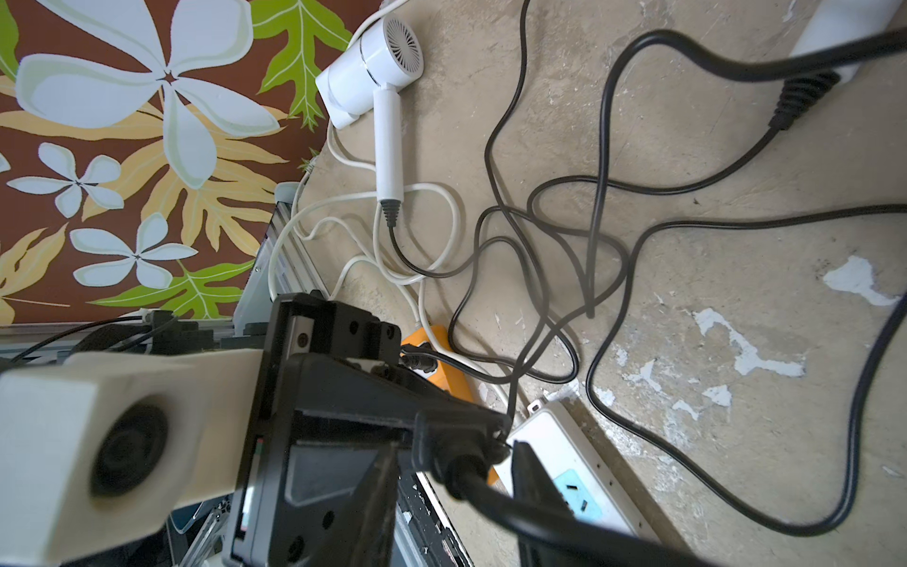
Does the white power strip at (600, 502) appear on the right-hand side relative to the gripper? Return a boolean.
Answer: true
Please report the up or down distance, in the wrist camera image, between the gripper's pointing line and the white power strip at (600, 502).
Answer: down: 0.154 metres
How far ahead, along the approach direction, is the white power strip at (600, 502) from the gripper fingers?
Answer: roughly 0.081 metres
